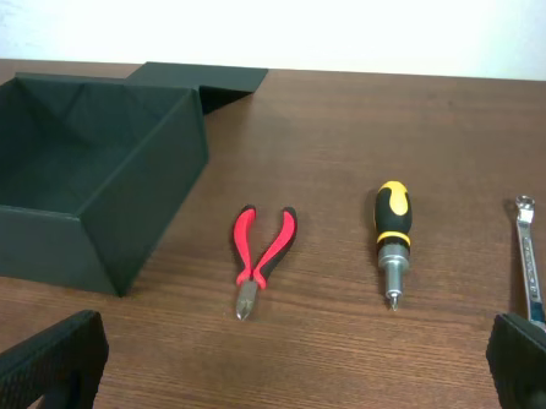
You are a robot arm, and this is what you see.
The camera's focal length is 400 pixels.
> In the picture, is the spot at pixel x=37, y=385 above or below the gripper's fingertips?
below
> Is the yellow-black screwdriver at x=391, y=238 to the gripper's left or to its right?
right
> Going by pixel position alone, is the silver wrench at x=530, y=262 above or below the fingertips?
above
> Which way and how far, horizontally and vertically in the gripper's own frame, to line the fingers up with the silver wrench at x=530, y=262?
right: 17.9 cm / down: 10.8 cm
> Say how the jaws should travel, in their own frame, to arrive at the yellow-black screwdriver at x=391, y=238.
right: 7.0 cm / down: 8.8 cm / forward: 18.5 cm
